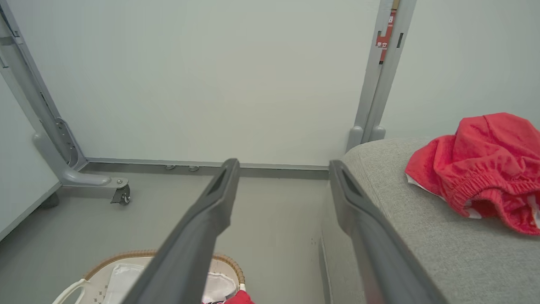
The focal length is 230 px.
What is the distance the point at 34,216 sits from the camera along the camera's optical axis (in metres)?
0.710

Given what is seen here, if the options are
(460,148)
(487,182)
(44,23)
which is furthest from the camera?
(44,23)

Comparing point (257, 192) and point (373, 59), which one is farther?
point (257, 192)

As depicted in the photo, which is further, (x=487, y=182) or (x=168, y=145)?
(x=168, y=145)

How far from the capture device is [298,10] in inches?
21.75

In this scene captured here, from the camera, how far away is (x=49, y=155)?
0.675 meters

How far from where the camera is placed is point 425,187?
0.893 feet

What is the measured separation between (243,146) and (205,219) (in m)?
0.689

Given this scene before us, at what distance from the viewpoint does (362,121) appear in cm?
68.4

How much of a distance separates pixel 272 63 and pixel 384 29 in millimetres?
290

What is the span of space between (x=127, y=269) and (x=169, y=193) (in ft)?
1.238

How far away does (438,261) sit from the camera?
21.2cm

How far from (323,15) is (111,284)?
747mm

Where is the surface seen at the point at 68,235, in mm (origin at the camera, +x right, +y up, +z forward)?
(-601, -248, 650)

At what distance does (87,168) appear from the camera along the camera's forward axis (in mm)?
902

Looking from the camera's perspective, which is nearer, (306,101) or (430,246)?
(430,246)

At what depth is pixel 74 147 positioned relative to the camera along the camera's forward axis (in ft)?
2.676

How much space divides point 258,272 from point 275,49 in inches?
22.56

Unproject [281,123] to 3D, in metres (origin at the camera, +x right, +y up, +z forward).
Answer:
(0.037, 0.088, 0.707)

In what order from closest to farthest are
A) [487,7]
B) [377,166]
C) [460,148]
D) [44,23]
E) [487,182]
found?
[487,182]
[460,148]
[377,166]
[487,7]
[44,23]

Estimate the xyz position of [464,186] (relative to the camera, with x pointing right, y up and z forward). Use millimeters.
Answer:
(205, -36, 224)

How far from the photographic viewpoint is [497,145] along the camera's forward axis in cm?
24.4

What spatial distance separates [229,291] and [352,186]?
17.19 inches
